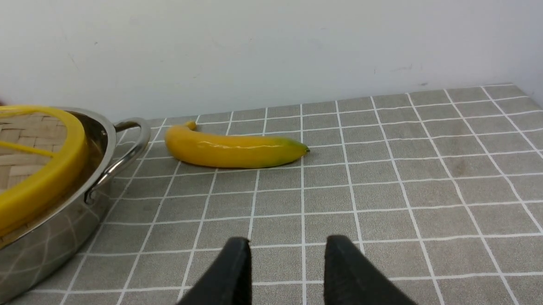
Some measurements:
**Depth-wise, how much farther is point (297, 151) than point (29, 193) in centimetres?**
11.7 cm

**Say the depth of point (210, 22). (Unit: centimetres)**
50.4 cm

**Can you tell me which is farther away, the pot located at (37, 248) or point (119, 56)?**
point (119, 56)

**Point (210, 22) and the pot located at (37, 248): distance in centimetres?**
30.9 cm

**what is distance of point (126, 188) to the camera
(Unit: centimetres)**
46.6 cm

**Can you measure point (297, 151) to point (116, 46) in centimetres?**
26.8 cm

